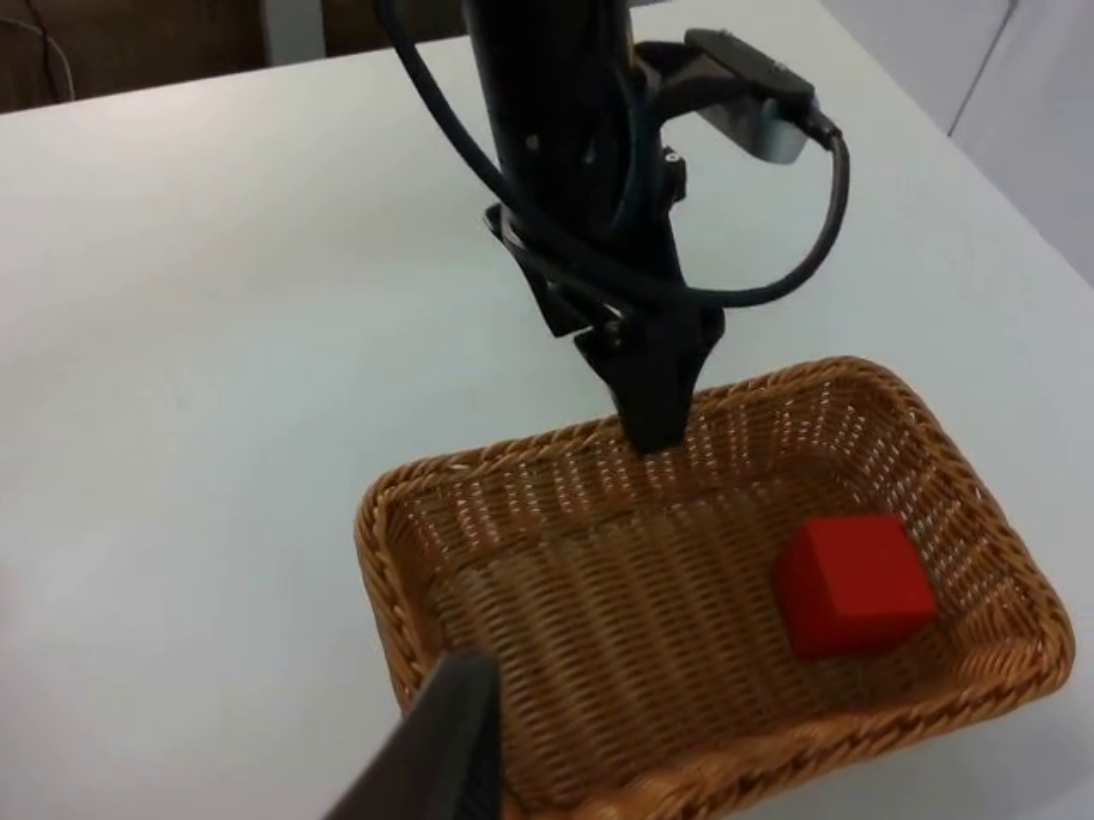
1. I'd like to know the width of the red block.
Options: 5 in | 3 in | 8 in
3 in
2. how far away is the basket from the camera in this shot
Options: 21 in | 29 in | 10 in | 14 in
21 in
3. What's the 3D distance the basket at (559,554) to the red block at (852,585)?
Options: 3 in | 6 in | 4 in
6 in
